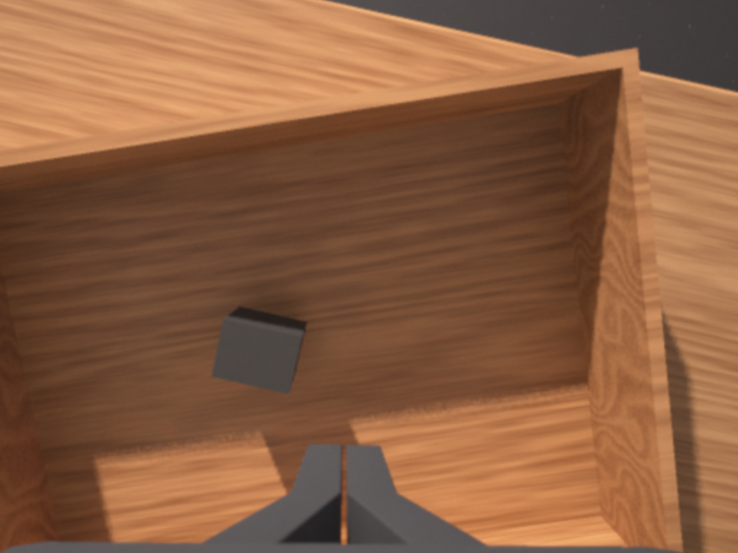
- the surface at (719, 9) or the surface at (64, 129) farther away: the surface at (719, 9)
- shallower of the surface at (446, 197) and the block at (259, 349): the block at (259, 349)
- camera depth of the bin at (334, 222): 27.2 cm
